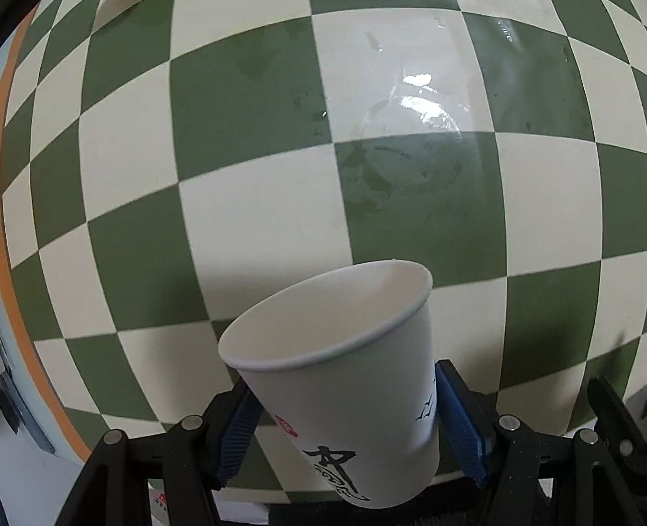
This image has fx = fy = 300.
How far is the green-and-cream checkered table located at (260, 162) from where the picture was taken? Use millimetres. Its depth is about 178mm.
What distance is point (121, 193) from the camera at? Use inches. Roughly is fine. 7in, roughly.
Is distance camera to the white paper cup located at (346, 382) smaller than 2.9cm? no
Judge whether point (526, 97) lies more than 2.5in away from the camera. yes
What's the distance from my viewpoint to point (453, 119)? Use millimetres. The depth is 162mm.
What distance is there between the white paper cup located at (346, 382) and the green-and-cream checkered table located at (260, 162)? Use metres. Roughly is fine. roughly 0.15m
